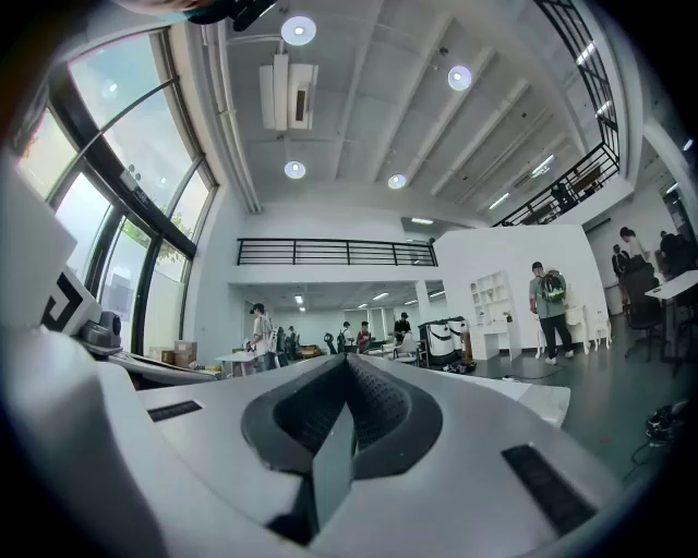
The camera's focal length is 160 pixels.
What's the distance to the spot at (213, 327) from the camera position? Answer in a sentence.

The depth at the spot at (213, 327) is 2.77 m.

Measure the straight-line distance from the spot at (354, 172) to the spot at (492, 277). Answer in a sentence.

Measured in 3D, the distance from the spot at (354, 172) to the spot at (492, 277) is 4.97 m.

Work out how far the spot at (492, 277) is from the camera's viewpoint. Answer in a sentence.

From where the picture was taken, the spot at (492, 277) is about 3.10 m away.

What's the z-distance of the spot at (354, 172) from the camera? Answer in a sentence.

From the viewpoint of this photo, the spot at (354, 172) is 4.91 m away.

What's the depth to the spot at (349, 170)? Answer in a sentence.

Looking through the camera, the spot at (349, 170) is about 4.82 m away.

